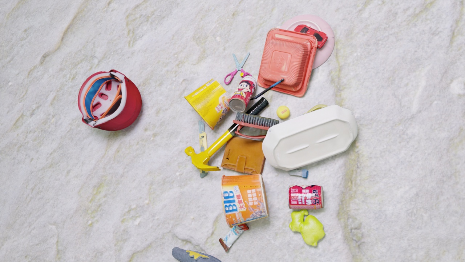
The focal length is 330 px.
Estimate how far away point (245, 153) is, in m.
1.01
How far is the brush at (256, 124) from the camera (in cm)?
98.4
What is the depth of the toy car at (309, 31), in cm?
99.9
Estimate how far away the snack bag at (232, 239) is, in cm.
98.4
